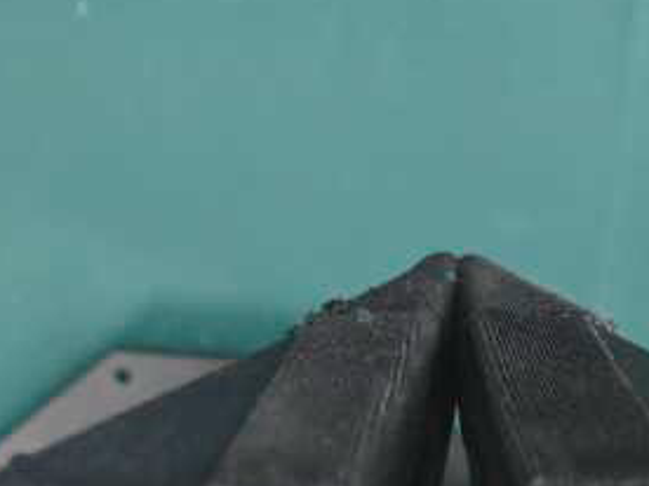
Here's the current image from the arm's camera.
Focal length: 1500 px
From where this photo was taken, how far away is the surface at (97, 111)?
43.3 cm.
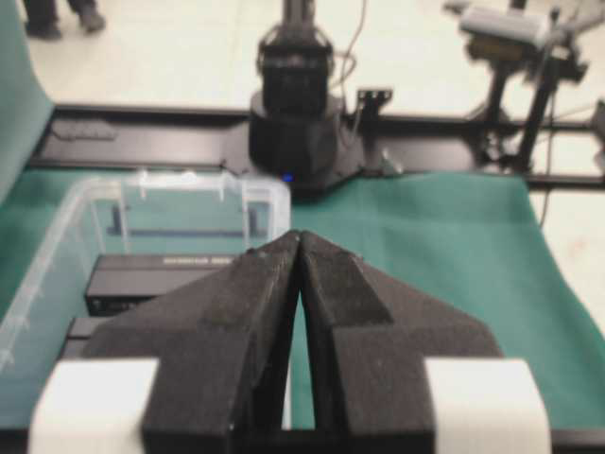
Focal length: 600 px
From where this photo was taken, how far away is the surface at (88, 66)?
184.8 cm.
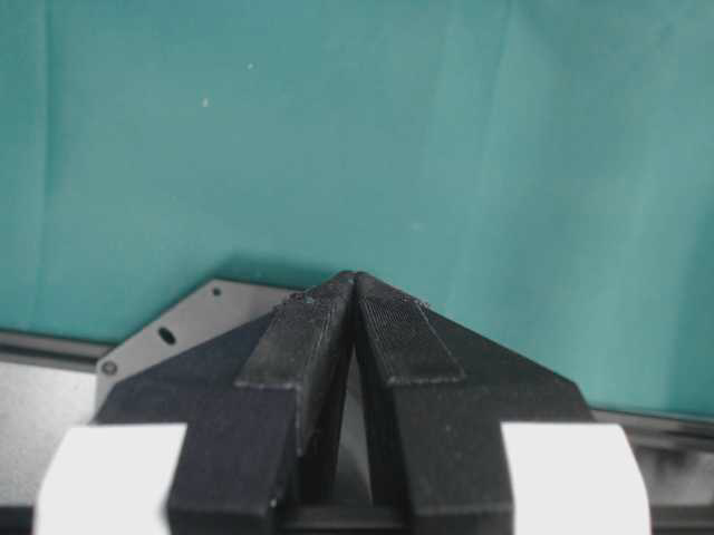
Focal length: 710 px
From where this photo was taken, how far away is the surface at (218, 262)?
41.2 cm.
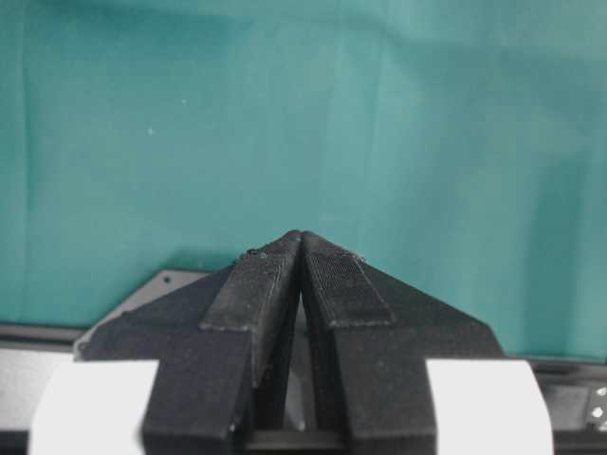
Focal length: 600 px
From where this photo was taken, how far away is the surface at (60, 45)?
40.6 cm.
